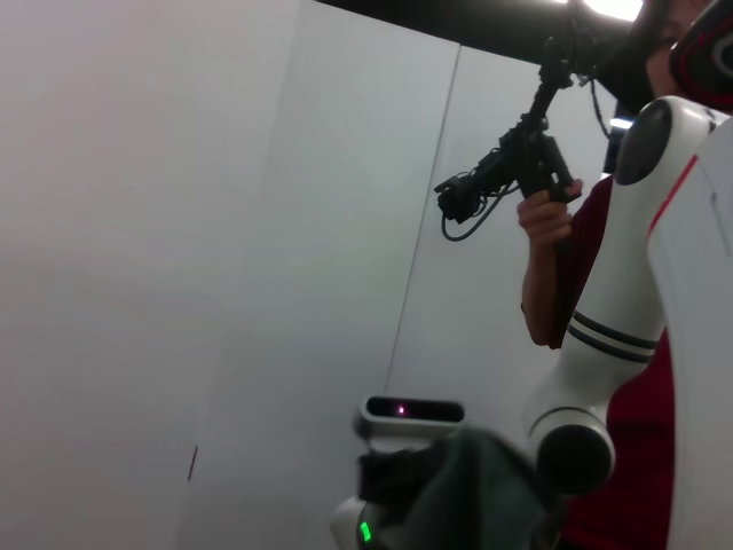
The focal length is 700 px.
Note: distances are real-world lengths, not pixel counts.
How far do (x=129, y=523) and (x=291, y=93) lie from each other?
1.086 m

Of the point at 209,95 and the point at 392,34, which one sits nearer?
the point at 209,95

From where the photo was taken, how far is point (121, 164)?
841 millimetres

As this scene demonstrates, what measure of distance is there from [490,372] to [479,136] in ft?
1.928

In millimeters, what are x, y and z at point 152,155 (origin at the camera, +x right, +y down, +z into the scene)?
(-250, -149, 850)

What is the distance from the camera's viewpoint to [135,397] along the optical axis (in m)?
0.825

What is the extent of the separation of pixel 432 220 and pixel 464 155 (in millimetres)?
216

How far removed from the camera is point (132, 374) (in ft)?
2.708

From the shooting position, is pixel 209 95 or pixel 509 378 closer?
pixel 209 95

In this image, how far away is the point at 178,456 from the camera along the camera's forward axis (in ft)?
2.730

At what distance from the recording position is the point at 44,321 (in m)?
0.807

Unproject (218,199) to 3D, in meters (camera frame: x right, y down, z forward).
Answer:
(-0.174, -0.097, 0.863)

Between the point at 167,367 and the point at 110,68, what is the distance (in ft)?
1.211

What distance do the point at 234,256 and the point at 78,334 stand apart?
0.200m

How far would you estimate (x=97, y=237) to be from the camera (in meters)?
0.827

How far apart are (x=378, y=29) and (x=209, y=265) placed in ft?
3.456

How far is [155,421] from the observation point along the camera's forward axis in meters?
0.828

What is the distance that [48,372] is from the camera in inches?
31.70

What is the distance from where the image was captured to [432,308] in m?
1.609

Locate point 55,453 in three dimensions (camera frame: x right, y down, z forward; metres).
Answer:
(-0.346, 0.200, 0.803)

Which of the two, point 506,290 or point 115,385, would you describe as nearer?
point 115,385
